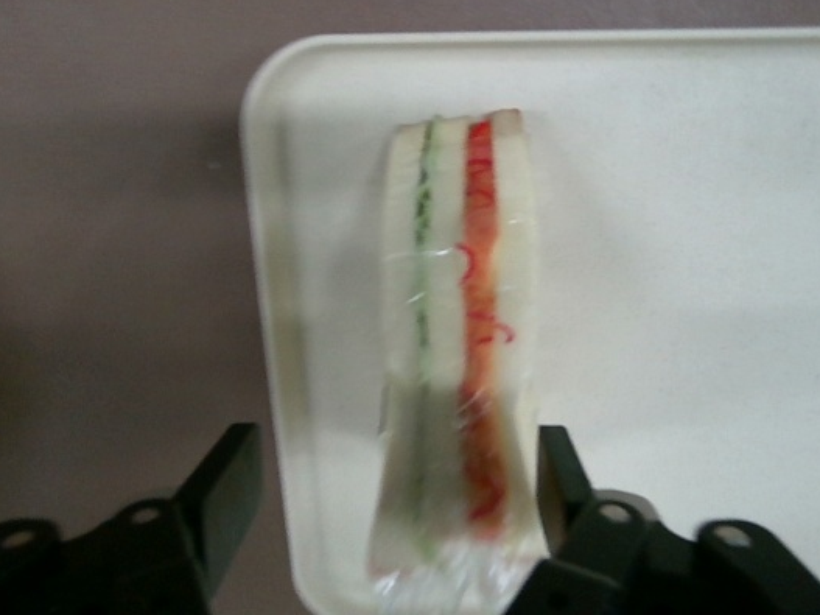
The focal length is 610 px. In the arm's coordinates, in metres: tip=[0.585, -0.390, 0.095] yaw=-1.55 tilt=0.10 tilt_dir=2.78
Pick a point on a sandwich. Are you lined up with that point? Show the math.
Sandwich: at (459, 351)
Going straight down, the gripper lands at: (403, 437)
Gap right in the image ≈ 0.015 m
Gap up in the image ≈ 0.024 m
Image right, in the arm's axes = (cos(yaw), sin(yaw)) = (cos(-1.55), sin(-1.55)) = (0.021, -1.000)
Image up, in the arm's axes = (-sin(yaw), cos(yaw)) = (1.000, 0.021)
Move = gap right × image right + gap up × image up = 0.015 × (0.021, -1.000) + 0.024 × (1.000, 0.021) = (0.024, -0.014) m
Target = tip + move = (0.585, -0.390) + (0.024, -0.014) = (0.609, -0.404) m
Length of the move = √(0.024² + (-0.014)²) = 0.028 m
Lined up (within 0.02 m)? 0.028 ≥ 0.02, so no
